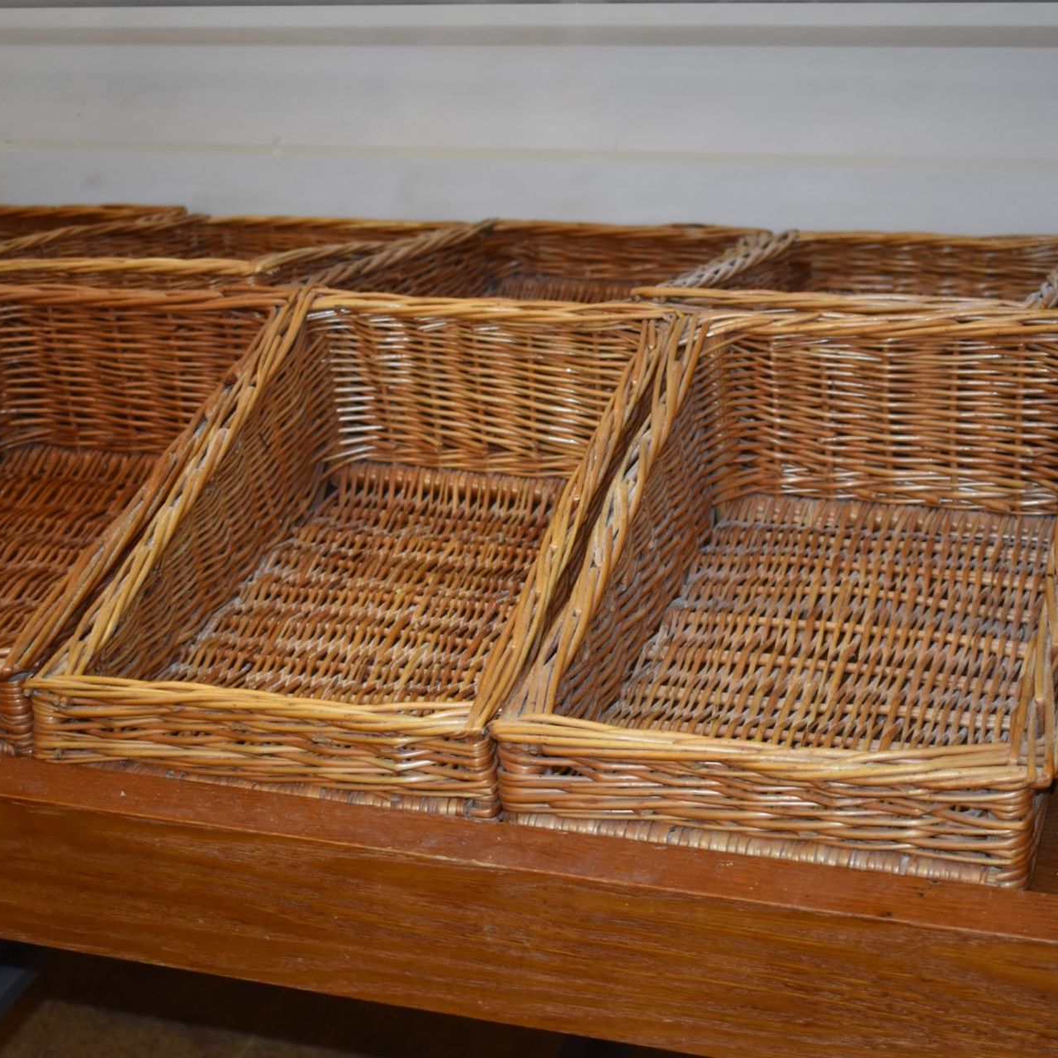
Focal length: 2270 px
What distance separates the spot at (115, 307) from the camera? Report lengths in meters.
1.79
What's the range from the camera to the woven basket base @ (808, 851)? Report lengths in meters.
1.30
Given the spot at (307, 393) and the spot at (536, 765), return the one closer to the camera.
spot at (536, 765)
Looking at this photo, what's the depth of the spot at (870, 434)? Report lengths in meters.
1.65
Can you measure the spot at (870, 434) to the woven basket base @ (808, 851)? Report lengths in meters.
0.44
